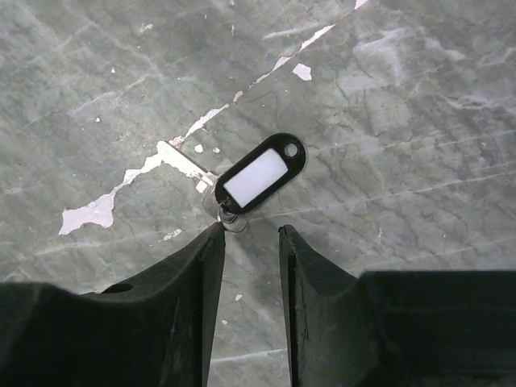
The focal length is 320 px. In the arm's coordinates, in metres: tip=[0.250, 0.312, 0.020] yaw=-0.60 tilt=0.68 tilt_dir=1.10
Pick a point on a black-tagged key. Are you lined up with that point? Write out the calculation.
Black-tagged key: at (258, 176)
Going straight down, the gripper lands at: (259, 220)
Offset right in the image: about -0.001 m
Offset up in the image: about 0.022 m
Image right, in the arm's axes = (cos(yaw), sin(yaw)) = (cos(-0.60), sin(-0.60)) = (0.825, -0.565)
Image up, in the arm's axes = (-sin(yaw), cos(yaw)) = (0.565, 0.825)
Move = offset right * image right + offset up * image up = -0.001 * (0.825, -0.565) + 0.022 * (0.565, 0.825) = (0.012, 0.019) m
Target = tip + move = (0.250, 0.312) + (0.012, 0.019) = (0.262, 0.331) m
Distance to move = sqrt(0.012^2 + 0.019^2) = 0.022 m
Lined up (within 0.02 m)? 0.022 >= 0.02, so no
